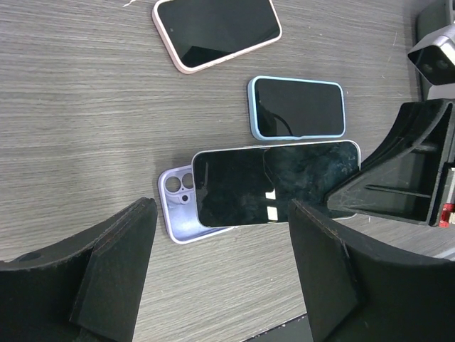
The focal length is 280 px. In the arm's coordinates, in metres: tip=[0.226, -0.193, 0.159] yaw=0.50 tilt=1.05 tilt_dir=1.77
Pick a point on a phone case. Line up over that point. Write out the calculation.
Phone case: pixel (183, 228)
Where the gripper would land: (156, 203)
Gap right in the image ≈ 0.029 m
Gap up in the image ≈ -0.025 m
Image right, in the arm's axes = (cos(yaw), sin(yaw)) = (cos(0.50), sin(0.50)) = (0.878, 0.479)
Image up, in the arm's axes = (-sin(yaw), cos(yaw)) = (-0.479, 0.878)
Move = gap right · image right + gap up · image up = 0.029 · (0.878, 0.479) + (-0.025) · (-0.479, 0.878) = (0.037, -0.008) m
Target = tip + move = (0.226, -0.193) + (0.037, -0.008) = (0.263, -0.201) m
Distance to move = √(0.037² + (-0.008)²) = 0.038 m
Lined up already (within 0.02 m)? 0.038 ≥ 0.02, so no
